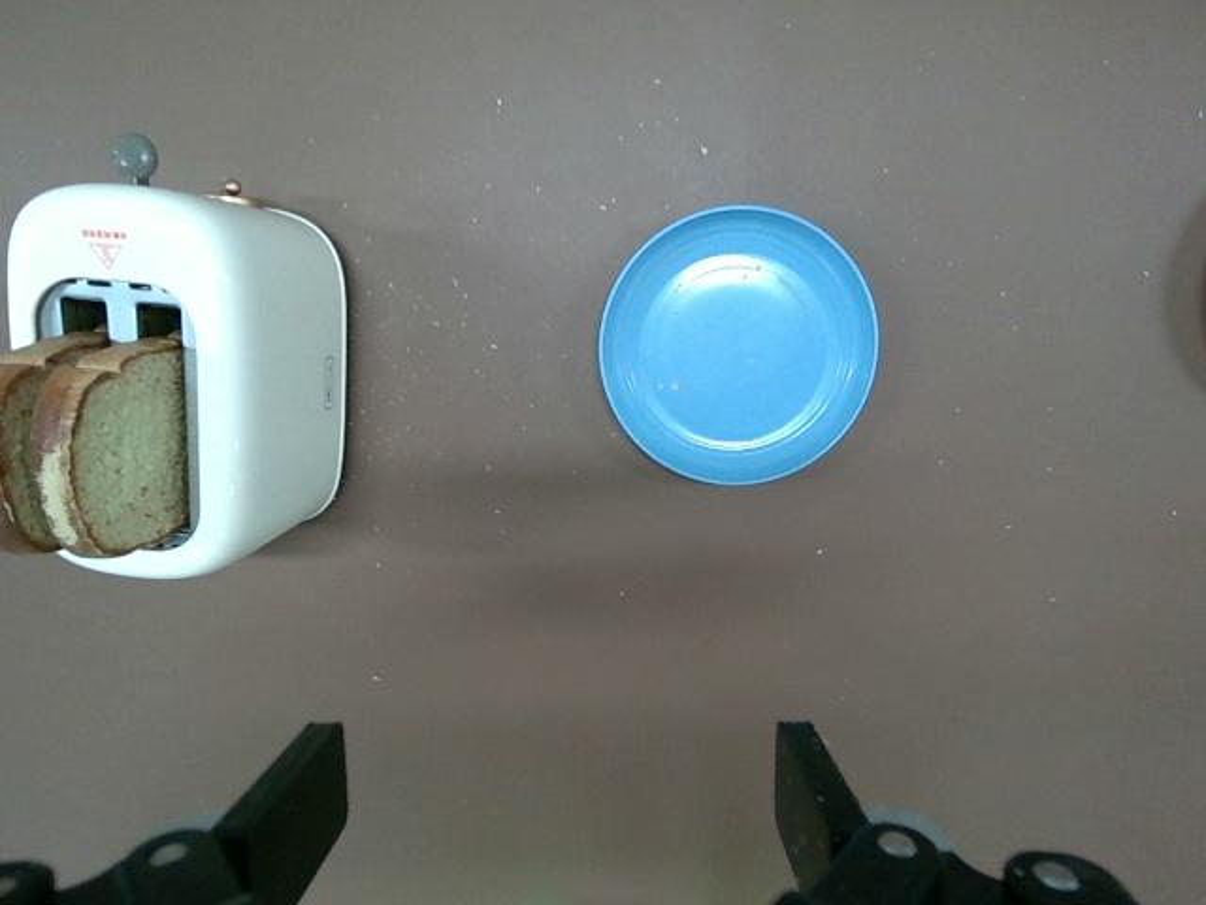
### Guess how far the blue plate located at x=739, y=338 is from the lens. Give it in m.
0.54 m

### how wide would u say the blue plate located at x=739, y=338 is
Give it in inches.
8 in

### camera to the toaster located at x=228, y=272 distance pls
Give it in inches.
16 in

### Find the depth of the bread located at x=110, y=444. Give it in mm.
356 mm

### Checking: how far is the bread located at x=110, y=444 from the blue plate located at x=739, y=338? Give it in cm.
40 cm

